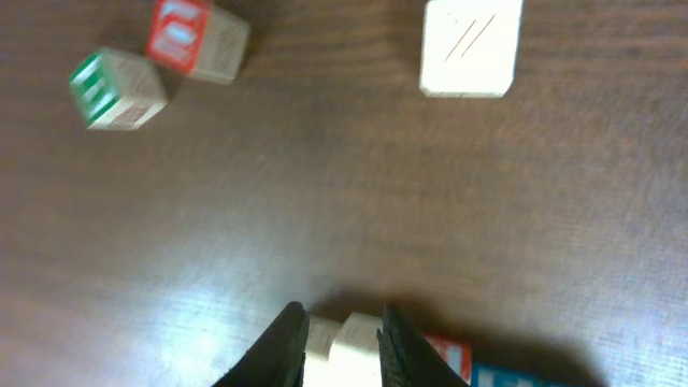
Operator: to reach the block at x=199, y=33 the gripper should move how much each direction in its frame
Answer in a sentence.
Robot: Along the gripper's own axes, the block at x=199, y=33 is offset from the fingertips by 6.5 cm to the left, 7.1 cm up and 10.0 cm forward.
